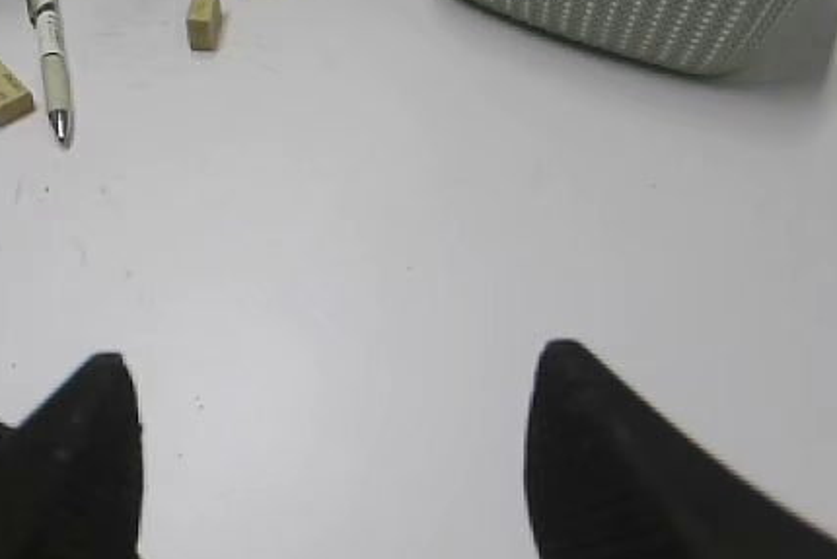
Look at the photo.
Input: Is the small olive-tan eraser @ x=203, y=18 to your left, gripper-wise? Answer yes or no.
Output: Yes
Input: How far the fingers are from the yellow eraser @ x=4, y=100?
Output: 37.2 centimeters
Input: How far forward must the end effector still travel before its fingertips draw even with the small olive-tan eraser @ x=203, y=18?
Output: 37.5 centimeters
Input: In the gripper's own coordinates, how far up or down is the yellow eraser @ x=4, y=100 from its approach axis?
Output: Down: 6.3 centimeters
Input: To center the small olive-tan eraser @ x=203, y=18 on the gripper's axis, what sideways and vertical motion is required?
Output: Left: 6.1 centimeters, then down: 3.5 centimeters
